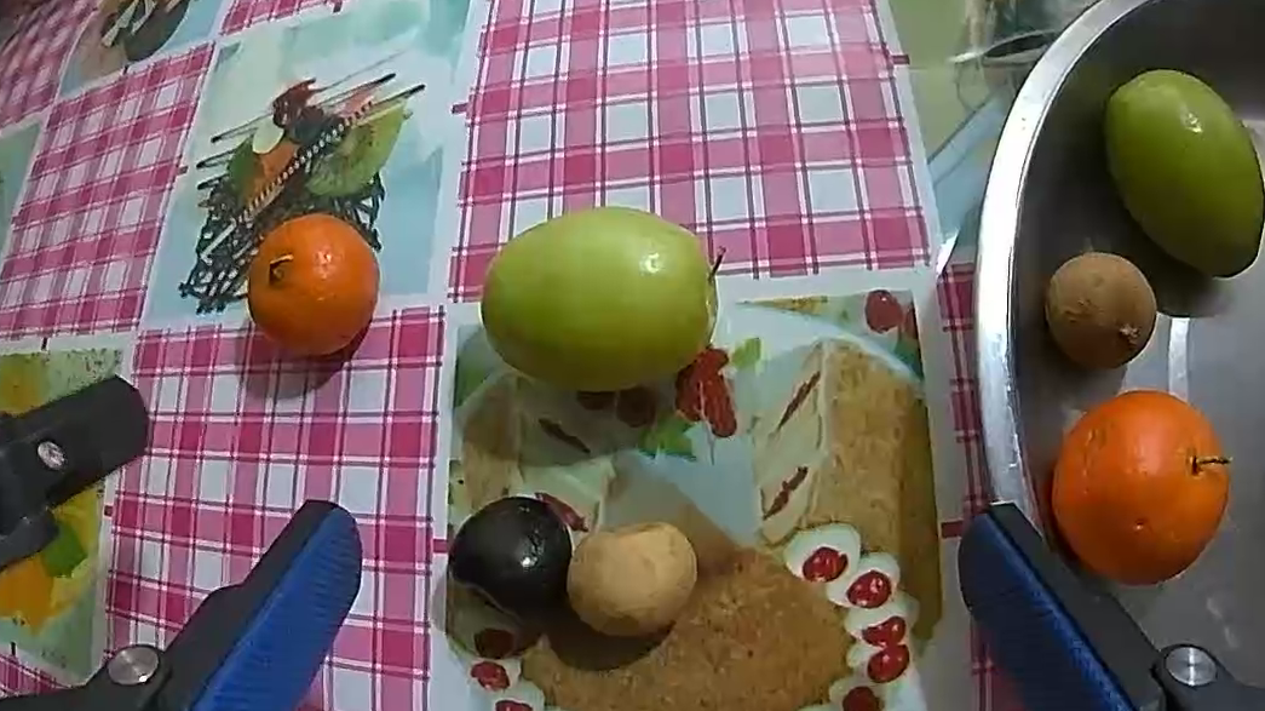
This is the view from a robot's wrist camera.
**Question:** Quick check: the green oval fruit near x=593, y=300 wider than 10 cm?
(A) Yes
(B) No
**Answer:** B

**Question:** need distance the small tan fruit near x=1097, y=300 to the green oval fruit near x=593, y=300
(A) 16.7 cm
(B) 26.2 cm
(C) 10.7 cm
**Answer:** C

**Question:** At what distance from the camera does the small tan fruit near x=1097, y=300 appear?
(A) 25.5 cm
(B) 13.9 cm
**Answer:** B

